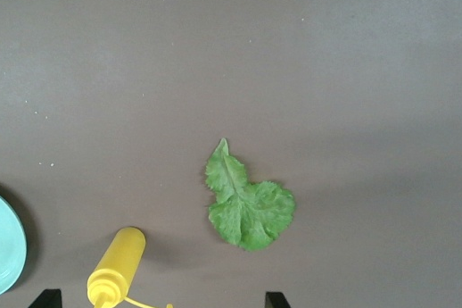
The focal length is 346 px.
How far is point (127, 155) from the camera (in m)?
0.498
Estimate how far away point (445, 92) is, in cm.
46.8
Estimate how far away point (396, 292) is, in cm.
53.8
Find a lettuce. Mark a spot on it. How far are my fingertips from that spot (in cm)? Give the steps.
Where the fingertips would meet: at (166, 299), depth ≈ 16.4 cm
Lettuce: at (248, 206), depth ≈ 49.9 cm
Forward = object depth − fingertip depth = 49.9 − 16.4 = 33.5 cm
Right of the fingertips ≈ 9.6 cm
Down from the fingertips ≈ -1.2 cm
Distance = √(forward² + right² + down²) = √(33.5² + 9.6² + (-1.2)²) = 34.9 cm
